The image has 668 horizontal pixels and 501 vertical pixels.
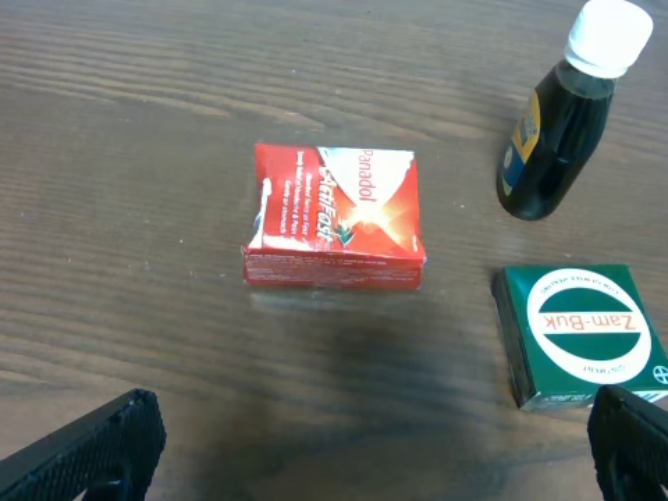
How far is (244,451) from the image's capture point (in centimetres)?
18.7

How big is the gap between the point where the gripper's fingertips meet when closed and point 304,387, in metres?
0.112

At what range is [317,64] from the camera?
338 mm

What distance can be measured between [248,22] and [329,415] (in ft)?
1.027

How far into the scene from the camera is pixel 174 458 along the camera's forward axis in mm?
185

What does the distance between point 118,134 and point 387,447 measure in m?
0.242

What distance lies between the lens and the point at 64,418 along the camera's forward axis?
0.193 metres

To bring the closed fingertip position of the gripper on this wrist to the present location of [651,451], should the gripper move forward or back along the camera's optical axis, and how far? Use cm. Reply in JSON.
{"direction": "back", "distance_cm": 2.3}

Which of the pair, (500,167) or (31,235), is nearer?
(31,235)

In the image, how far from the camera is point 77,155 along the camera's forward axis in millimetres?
278

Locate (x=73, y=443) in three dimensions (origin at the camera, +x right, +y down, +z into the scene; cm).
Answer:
(-4.0, 2.9, 7.1)

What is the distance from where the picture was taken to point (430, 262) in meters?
0.241

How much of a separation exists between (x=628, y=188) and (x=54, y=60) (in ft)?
1.309

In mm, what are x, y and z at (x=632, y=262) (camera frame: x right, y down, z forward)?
(170, 7, 244)

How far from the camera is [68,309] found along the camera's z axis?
0.221 metres

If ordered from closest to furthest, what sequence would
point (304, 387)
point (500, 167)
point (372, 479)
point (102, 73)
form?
point (372, 479)
point (304, 387)
point (500, 167)
point (102, 73)

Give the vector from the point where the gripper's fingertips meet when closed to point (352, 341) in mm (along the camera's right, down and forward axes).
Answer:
(4, 9, 120)

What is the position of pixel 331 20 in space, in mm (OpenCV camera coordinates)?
(-1, -191, 374)

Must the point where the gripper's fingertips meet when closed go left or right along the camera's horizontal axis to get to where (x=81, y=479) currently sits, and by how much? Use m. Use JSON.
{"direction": "left", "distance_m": 0.045}

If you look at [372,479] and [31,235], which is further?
[31,235]

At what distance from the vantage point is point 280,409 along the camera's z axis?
0.197 meters

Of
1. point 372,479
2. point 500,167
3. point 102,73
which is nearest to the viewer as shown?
point 372,479

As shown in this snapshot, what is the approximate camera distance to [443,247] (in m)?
0.247

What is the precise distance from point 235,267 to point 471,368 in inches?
4.98

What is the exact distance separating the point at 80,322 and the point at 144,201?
75mm

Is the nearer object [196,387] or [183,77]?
[196,387]

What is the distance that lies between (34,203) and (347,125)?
0.187m
